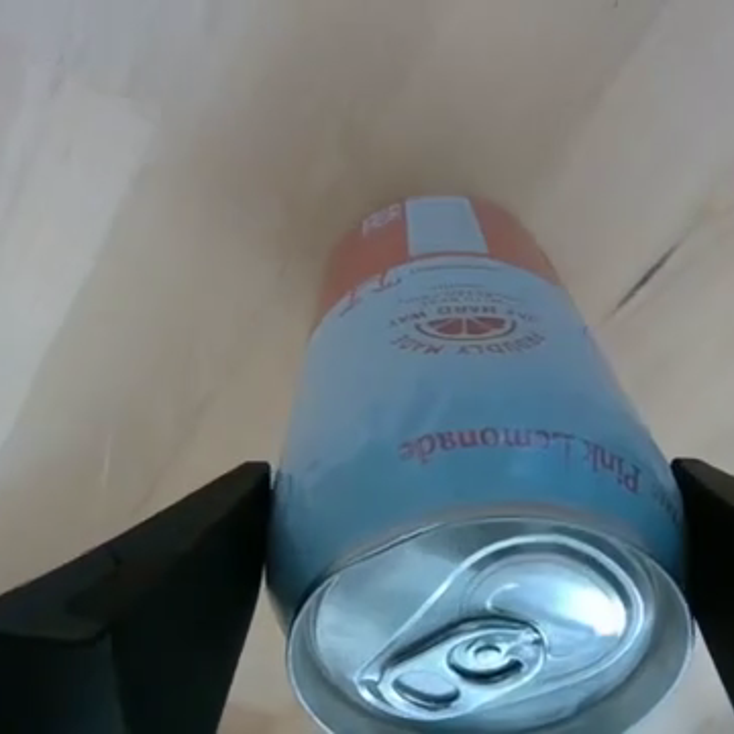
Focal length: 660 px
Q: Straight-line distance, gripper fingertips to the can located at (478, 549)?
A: 1.1 inches
